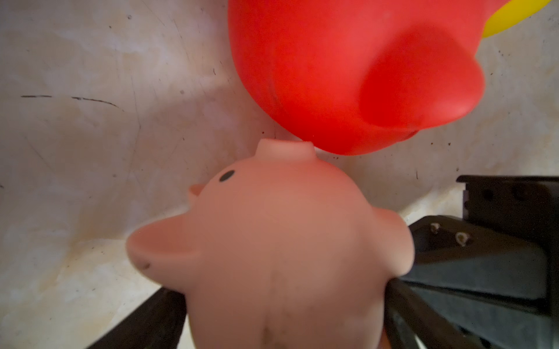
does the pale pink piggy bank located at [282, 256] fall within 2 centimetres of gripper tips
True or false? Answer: False.
